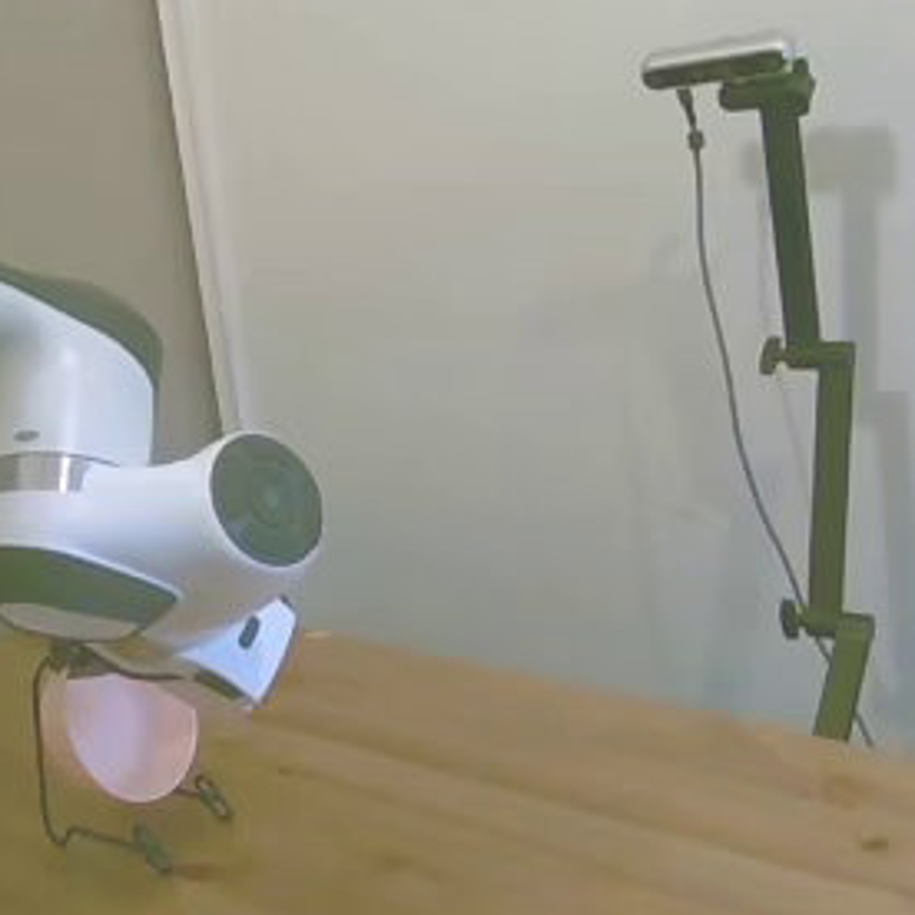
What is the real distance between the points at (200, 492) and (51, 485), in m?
0.072
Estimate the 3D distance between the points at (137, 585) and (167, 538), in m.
0.030
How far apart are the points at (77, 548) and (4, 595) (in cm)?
4.3
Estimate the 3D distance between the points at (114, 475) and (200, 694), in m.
0.242
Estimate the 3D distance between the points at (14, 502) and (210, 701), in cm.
25.8
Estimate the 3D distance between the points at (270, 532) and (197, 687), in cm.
22.4
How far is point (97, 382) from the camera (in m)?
0.655
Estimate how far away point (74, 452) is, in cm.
63.4
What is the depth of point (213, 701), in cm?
82.4
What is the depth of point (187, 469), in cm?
63.0
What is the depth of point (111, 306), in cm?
67.4
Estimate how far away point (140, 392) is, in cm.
67.5
